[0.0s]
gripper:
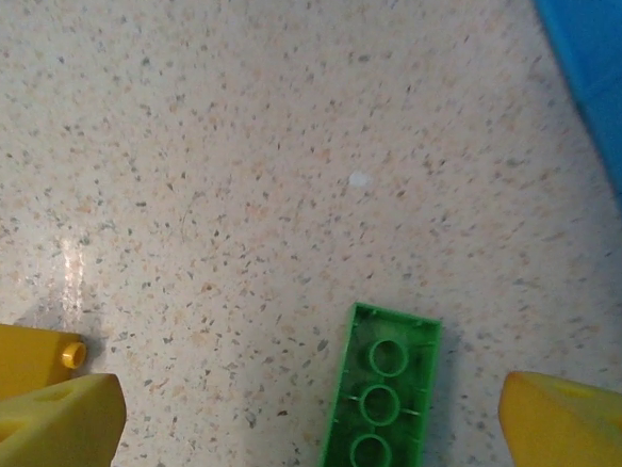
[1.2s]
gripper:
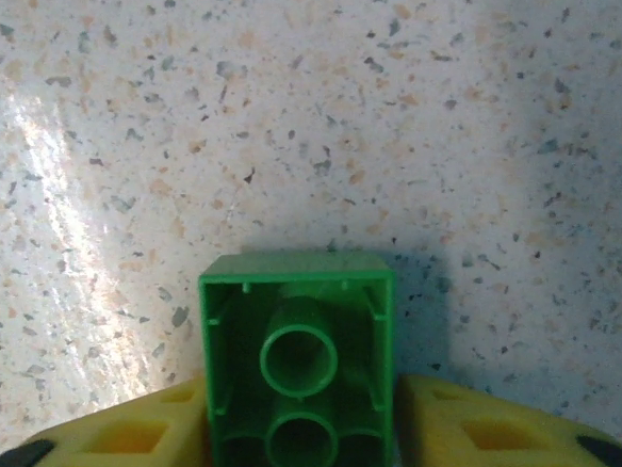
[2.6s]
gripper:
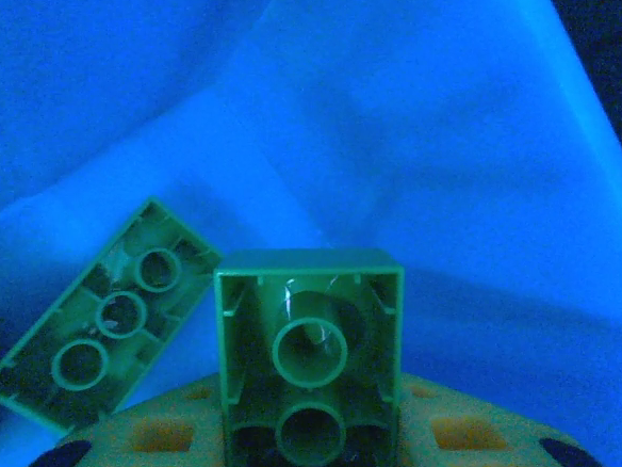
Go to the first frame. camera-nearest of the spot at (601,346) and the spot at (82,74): The spot at (601,346)
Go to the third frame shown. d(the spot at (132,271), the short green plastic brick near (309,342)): 6.6 cm
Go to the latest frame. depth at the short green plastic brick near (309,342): 8.8 cm
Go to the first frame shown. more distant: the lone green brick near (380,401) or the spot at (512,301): The spot at (512,301)
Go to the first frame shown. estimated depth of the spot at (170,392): 15.7 cm
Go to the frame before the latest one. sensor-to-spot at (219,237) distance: 8.8 cm
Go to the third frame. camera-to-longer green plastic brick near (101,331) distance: 11.5 cm
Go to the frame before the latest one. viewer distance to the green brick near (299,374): 8.0 cm
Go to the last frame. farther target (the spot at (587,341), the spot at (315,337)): The spot at (587,341)
